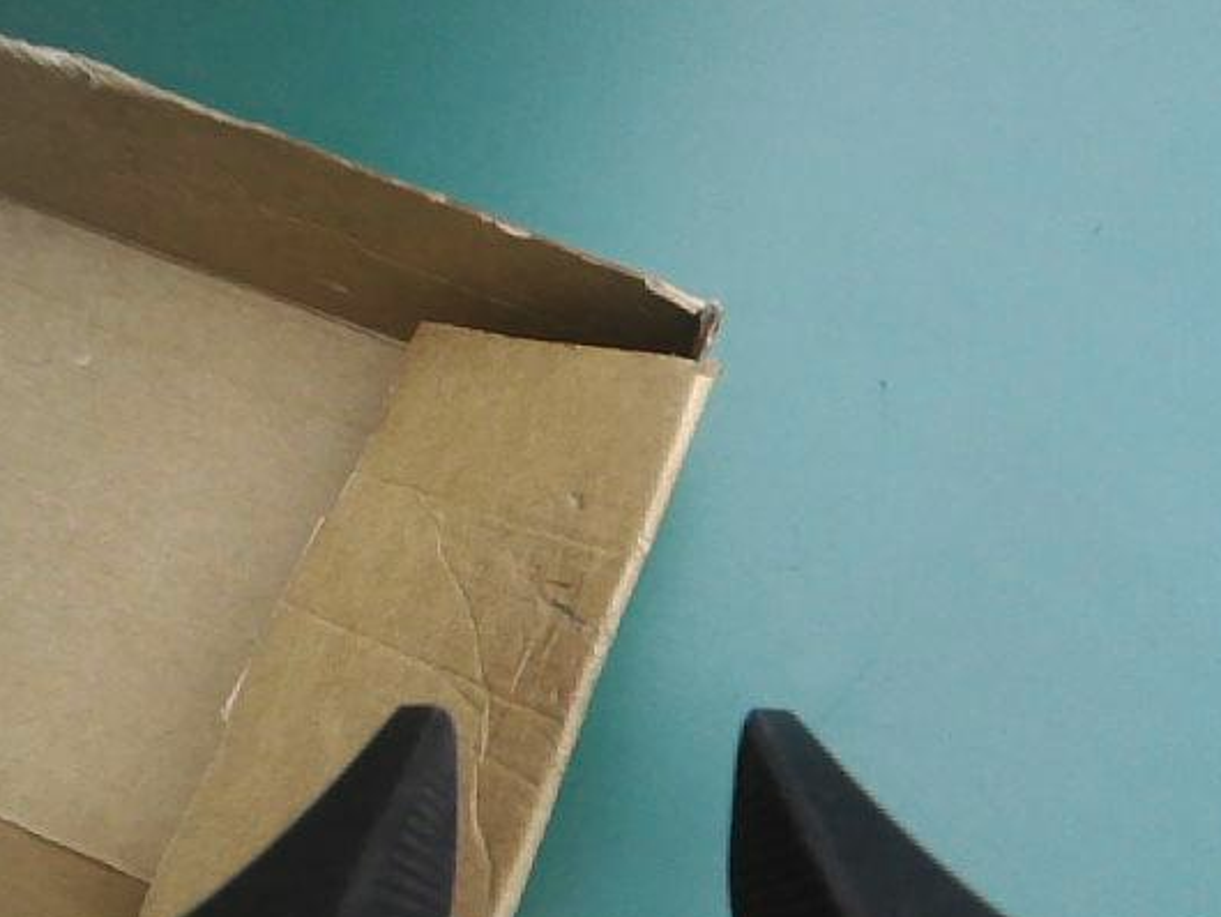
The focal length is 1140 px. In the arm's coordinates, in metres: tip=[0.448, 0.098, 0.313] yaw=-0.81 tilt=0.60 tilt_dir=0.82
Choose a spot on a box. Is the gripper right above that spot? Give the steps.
Box: at (252, 450)
Where the gripper would land: (605, 776)
Offset right in the image ≈ -0.113 m
Offset up in the image ≈ 0.098 m
Image right, in the arm's axes = (cos(yaw), sin(yaw)) = (cos(-0.81), sin(-0.81)) = (0.689, -0.724)
Image up, in the arm's axes = (-sin(yaw), cos(yaw)) = (0.724, 0.689)
Move = offset right × image right + offset up × image up = -0.113 × (0.689, -0.724) + 0.098 × (0.724, 0.689) = (-0.007, 0.149) m
Target = tip + move = (0.448, 0.098) + (-0.007, 0.149) = (0.441, 0.247) m
Length of the move = √((-0.007)² + 0.149²) = 0.149 m
Lined up (within 0.02 m)? 0.149 ≥ 0.02, so no
